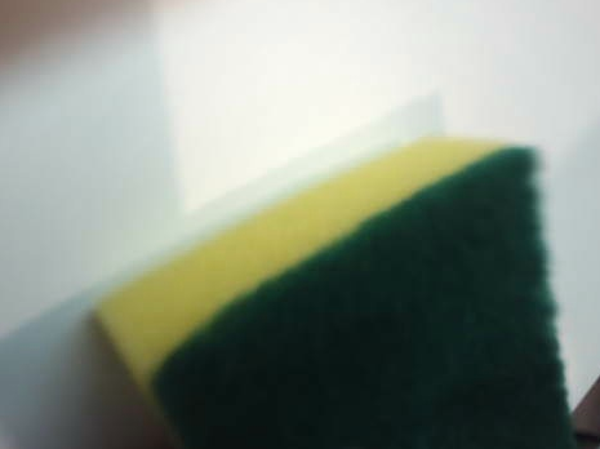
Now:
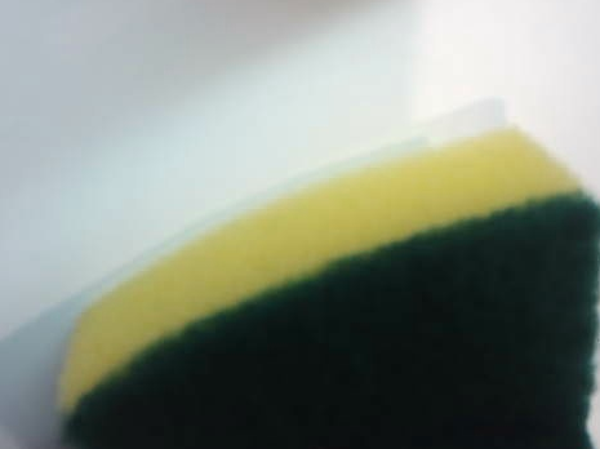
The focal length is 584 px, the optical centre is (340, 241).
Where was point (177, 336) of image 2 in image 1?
moved
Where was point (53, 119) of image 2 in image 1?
out of view
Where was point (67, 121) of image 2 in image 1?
out of view
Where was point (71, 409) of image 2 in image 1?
moved
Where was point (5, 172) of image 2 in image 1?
out of view
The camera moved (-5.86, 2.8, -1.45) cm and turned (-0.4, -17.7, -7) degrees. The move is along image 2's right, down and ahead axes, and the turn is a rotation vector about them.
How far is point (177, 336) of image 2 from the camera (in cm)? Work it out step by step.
Same point in image 1: it moved, so can't triangulate
Depth by eye ≈ 8.0 cm
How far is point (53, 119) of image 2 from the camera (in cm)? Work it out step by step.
Same point in image 1: out of view, so can't triangulate
Depth by eye ≈ 7.7 cm
